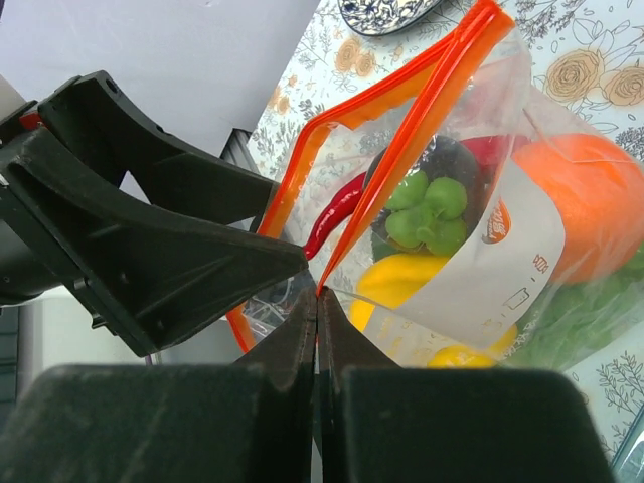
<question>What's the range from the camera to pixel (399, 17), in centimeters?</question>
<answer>Maybe 41.9cm.</answer>
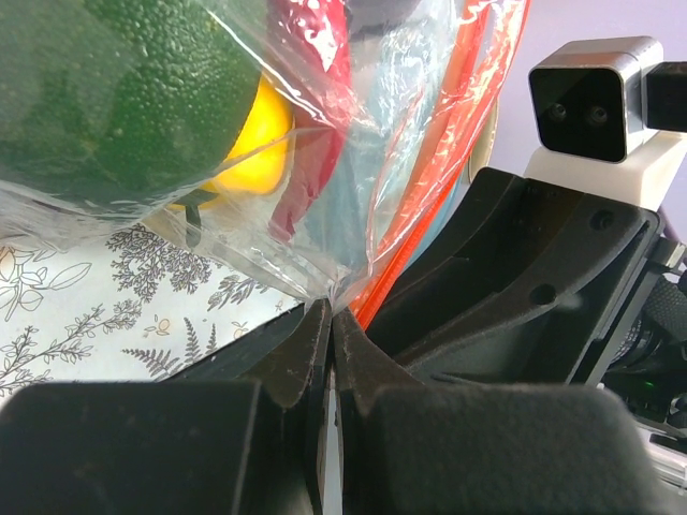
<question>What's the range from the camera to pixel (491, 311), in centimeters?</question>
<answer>Maybe 14.6cm.</answer>
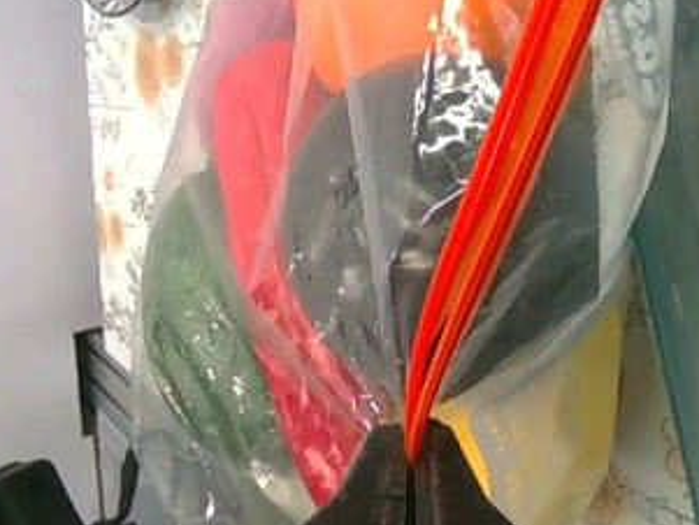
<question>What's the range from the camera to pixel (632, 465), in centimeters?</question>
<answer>Maybe 28.6cm.</answer>
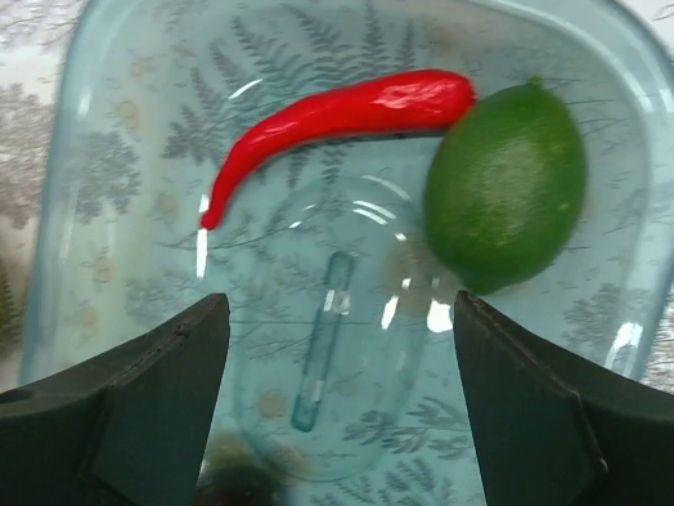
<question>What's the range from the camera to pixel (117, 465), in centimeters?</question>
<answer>Maybe 8.0cm.</answer>
